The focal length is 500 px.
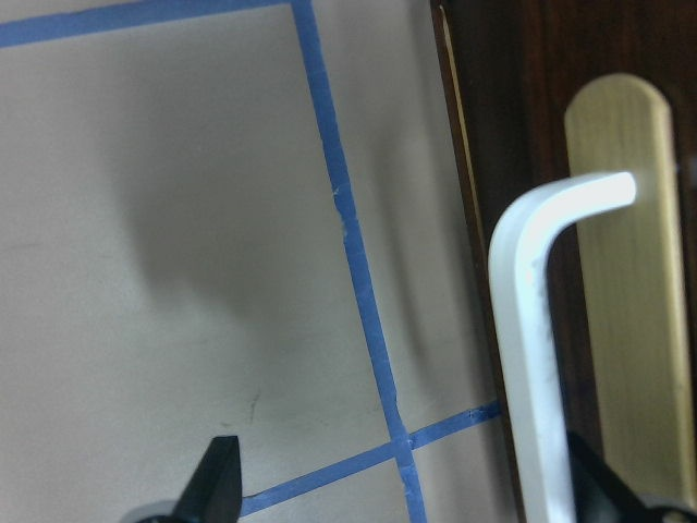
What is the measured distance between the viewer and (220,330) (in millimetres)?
250

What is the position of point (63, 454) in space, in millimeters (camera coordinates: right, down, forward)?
(-136, 91, 239)

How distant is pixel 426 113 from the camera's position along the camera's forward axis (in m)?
0.26

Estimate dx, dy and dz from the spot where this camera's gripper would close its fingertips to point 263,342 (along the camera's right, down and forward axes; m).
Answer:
(-0.057, -0.017, 0.096)

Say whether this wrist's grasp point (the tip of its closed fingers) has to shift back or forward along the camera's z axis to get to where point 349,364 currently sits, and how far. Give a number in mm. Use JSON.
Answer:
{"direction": "forward", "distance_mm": 110}

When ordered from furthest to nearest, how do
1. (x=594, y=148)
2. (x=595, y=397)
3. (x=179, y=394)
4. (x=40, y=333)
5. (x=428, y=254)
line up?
(x=428, y=254)
(x=179, y=394)
(x=40, y=333)
(x=595, y=397)
(x=594, y=148)

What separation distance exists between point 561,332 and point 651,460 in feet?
0.17

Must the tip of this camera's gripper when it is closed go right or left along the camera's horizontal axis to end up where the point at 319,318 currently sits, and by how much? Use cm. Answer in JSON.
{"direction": "left", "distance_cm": 2.9}

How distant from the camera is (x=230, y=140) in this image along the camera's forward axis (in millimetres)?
238

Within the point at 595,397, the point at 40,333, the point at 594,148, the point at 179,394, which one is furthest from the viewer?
the point at 179,394

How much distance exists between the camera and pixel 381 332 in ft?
0.89

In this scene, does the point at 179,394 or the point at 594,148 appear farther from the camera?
the point at 179,394

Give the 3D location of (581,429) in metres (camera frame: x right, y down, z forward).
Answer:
(0.087, 0.063, 0.190)

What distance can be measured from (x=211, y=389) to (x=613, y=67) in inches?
8.56

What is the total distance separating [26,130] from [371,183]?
15.7cm

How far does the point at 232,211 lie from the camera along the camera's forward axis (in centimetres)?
24.3

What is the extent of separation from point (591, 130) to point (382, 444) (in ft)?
0.65

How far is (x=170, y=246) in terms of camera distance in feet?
0.78

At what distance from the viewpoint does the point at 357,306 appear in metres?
0.27

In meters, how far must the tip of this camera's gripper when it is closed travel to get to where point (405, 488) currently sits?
0.15

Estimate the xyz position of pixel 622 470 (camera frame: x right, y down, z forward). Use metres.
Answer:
(0.089, 0.068, 0.165)

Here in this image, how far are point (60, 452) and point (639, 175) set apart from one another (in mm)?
265

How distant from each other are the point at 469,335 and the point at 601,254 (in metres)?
0.14

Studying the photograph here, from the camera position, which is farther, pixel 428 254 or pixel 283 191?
pixel 428 254

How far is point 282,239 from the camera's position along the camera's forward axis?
251 millimetres

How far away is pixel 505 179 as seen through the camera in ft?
0.75

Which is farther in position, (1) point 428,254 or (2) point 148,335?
(1) point 428,254
